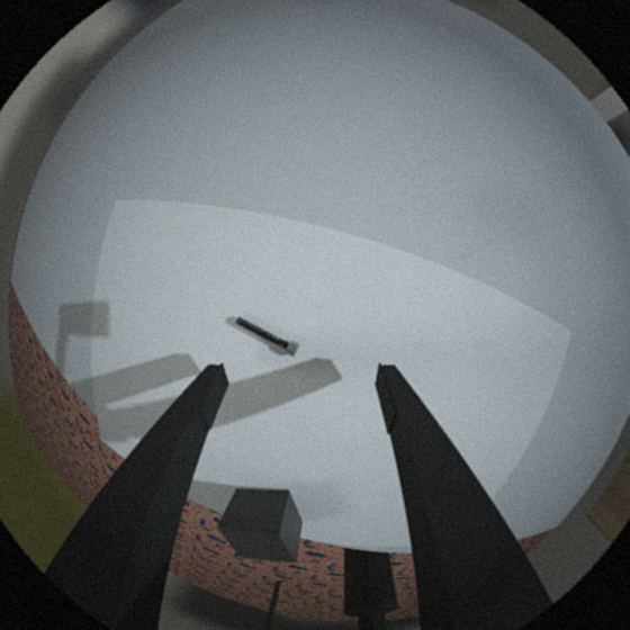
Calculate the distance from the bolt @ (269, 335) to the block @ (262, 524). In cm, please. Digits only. 12.2
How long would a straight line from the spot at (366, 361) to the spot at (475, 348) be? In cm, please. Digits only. 7.1
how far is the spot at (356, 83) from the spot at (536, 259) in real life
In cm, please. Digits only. 18.3
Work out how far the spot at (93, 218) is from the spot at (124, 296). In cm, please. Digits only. 9.6
